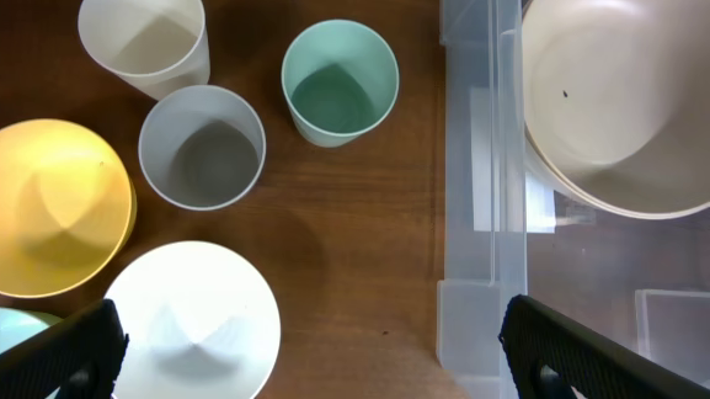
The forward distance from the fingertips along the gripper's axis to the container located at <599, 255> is 20.5 centimeters.
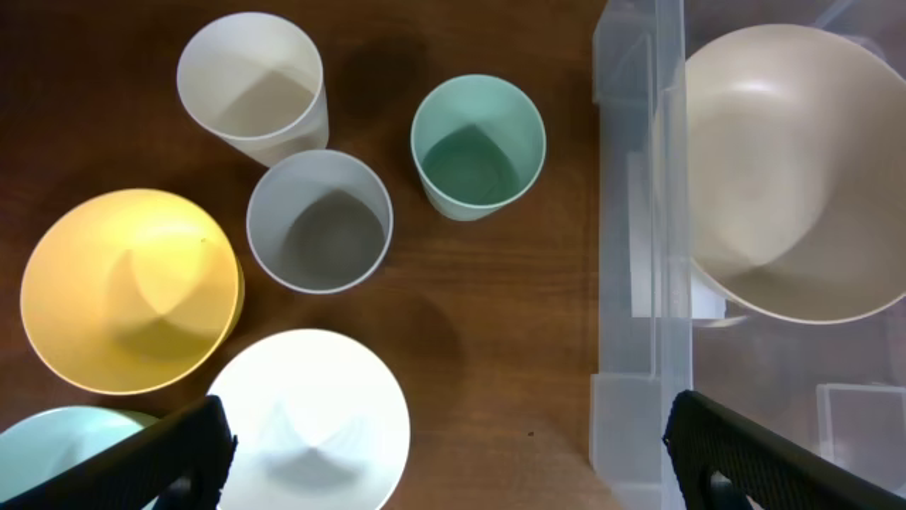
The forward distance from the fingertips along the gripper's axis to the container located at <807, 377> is 19.4 centimeters.
